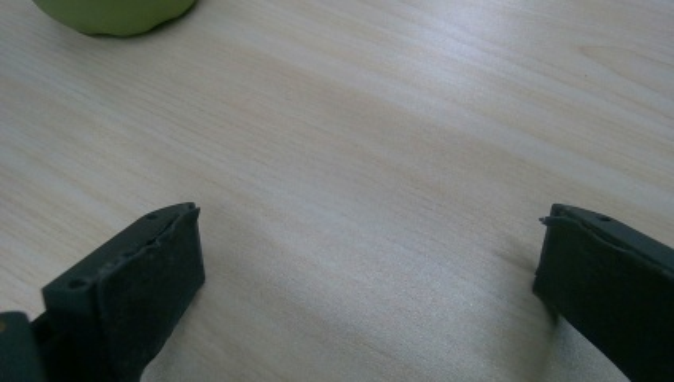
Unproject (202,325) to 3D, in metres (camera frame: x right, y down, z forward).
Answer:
(-0.036, 0.036, 0.093)

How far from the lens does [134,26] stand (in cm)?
13.2

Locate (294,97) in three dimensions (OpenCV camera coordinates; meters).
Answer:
(-0.015, -0.034, 0.127)

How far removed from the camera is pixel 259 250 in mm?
102

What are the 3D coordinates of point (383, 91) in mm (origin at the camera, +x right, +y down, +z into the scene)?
(18, -37, 129)

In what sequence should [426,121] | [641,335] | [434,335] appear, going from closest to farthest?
[641,335] < [434,335] < [426,121]

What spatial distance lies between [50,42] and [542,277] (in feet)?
0.638

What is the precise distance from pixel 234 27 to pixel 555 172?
13.5 cm

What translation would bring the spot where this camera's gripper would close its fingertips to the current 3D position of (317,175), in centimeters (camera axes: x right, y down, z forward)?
(-1.5, -1.1, 0.1)

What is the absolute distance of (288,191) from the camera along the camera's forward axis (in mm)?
111

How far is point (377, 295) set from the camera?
0.317 ft

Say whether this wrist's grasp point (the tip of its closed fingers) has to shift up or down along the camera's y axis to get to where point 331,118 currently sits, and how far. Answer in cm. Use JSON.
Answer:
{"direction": "up", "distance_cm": 3.2}

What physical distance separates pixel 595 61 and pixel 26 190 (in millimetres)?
210

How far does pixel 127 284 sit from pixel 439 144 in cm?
9.9

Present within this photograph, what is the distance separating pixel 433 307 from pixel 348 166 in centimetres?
5.0

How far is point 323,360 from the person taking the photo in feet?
0.293

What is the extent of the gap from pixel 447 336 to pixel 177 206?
76 mm

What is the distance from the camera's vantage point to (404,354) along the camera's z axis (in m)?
0.090

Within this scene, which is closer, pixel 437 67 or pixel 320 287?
pixel 320 287

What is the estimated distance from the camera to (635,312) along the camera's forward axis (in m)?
0.061

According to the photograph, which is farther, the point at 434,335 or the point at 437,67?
the point at 437,67

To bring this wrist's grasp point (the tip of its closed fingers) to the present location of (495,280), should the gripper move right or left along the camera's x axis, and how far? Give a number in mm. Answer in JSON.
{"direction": "right", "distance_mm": 37}

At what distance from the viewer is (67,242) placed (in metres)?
0.103

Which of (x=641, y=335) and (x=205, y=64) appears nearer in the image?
(x=641, y=335)

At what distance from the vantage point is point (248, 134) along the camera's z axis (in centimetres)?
12.0

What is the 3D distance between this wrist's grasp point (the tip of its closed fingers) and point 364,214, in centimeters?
0.5

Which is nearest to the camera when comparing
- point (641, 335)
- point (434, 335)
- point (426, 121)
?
point (641, 335)
